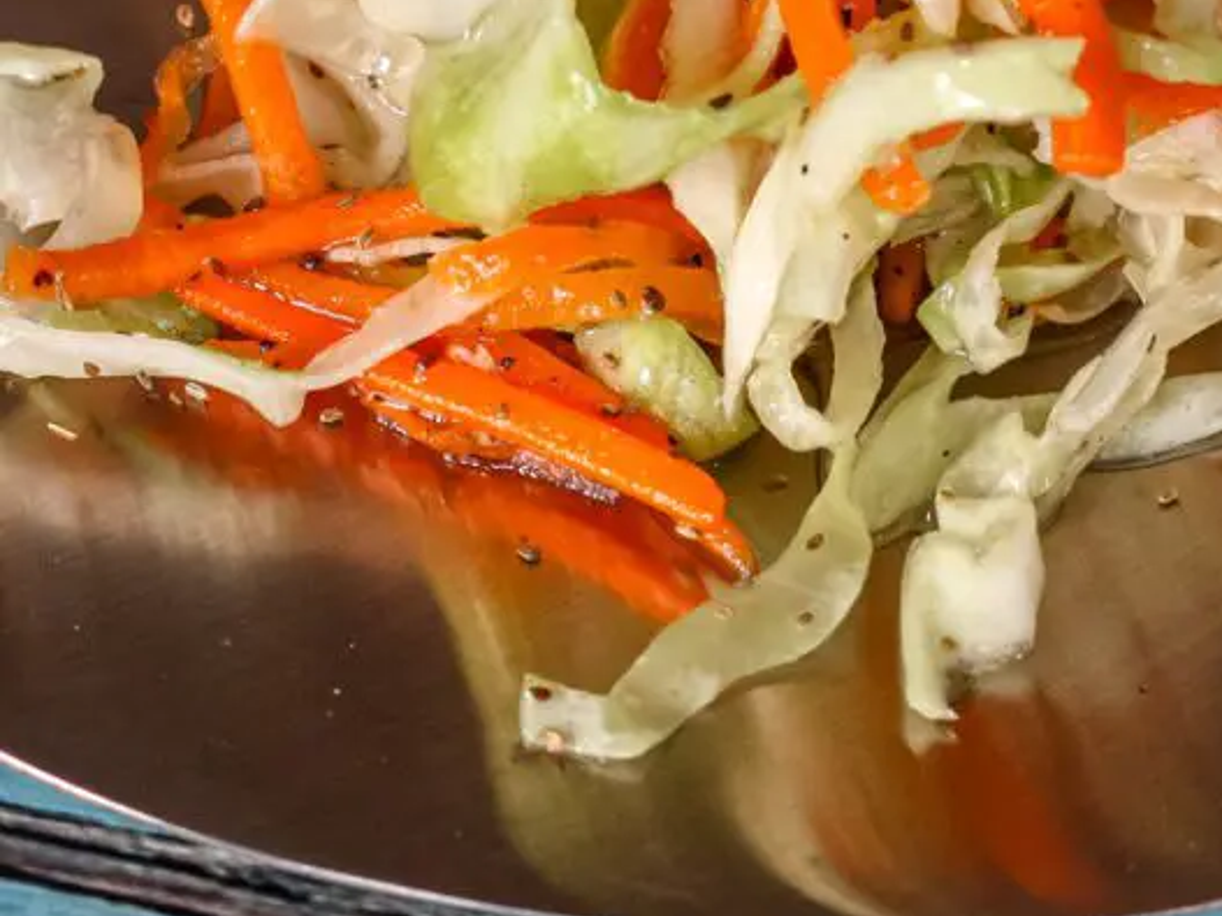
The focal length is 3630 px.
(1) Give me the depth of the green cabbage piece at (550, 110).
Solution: 32.8 cm
